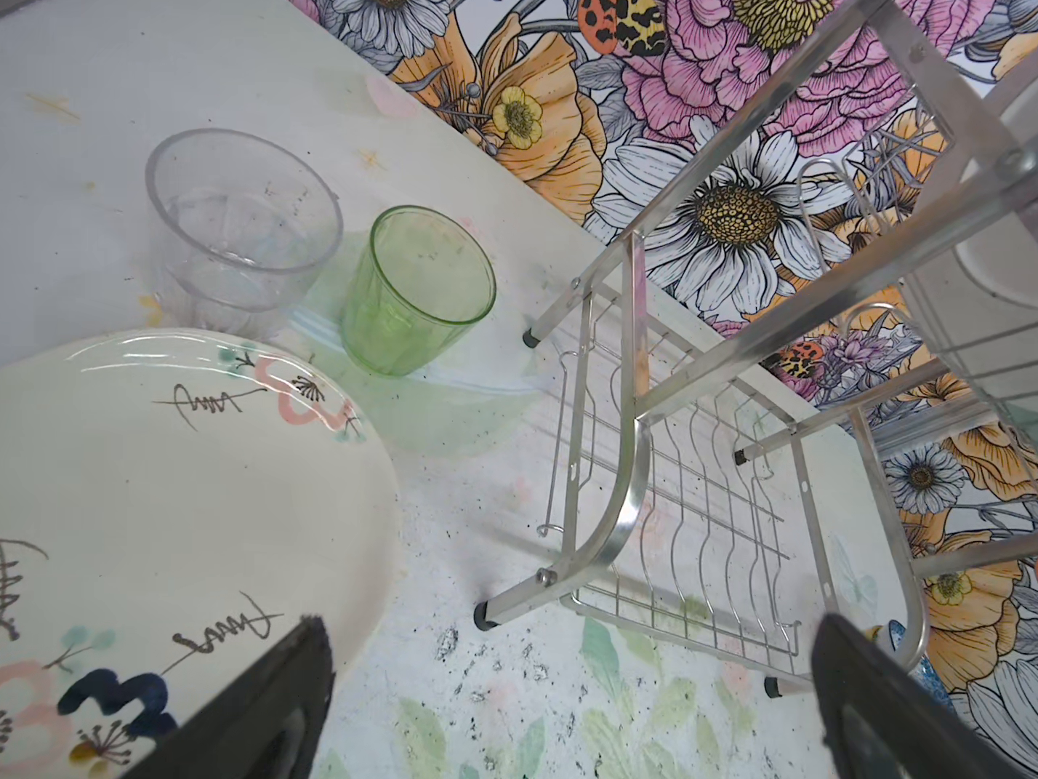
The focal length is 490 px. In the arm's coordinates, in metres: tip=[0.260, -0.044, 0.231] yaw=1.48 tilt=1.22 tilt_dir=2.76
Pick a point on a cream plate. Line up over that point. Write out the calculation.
Cream plate: pixel (143, 477)
Spot straight below the gripper: (282, 725)
Error right in the image ≈ -0.094 m
Error up in the image ≈ 0.091 m
Image right, in the arm's axes = (cos(yaw), sin(yaw)) = (cos(1.48), sin(1.48)) = (0.091, 0.996)
Image up, in the arm's axes = (-sin(yaw), cos(yaw)) = (-0.996, 0.091)
Move = error right × image right + error up × image up = -0.094 × (0.091, 0.996) + 0.091 × (-0.996, 0.091) = (-0.099, -0.085) m
New position = tip + move = (0.260, -0.044) + (-0.099, -0.085) = (0.161, -0.129) m
Distance to move = √((-0.099)² + (-0.085)²) = 0.130 m
Lined up before moving (within 0.02 m)? 0.130 ≥ 0.02, so no
